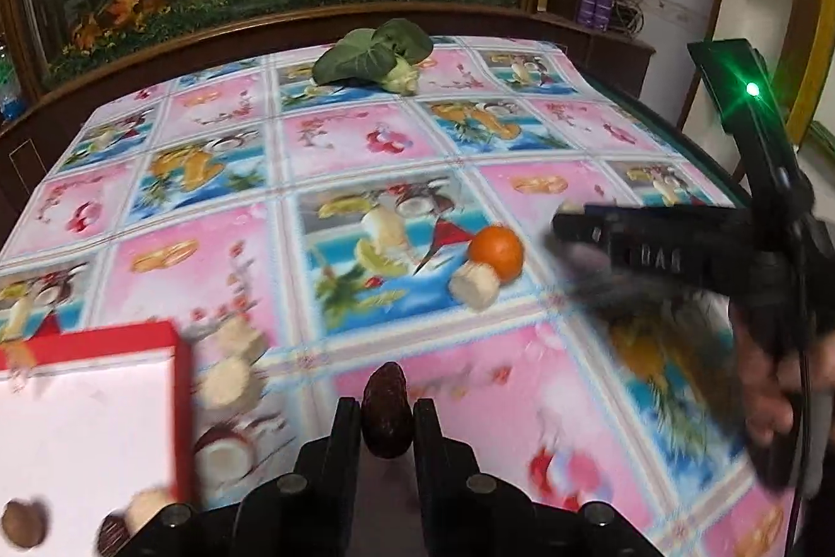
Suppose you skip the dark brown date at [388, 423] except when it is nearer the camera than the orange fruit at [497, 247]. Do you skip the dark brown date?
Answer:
no
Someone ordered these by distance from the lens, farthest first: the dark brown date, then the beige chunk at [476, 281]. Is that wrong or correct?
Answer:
wrong
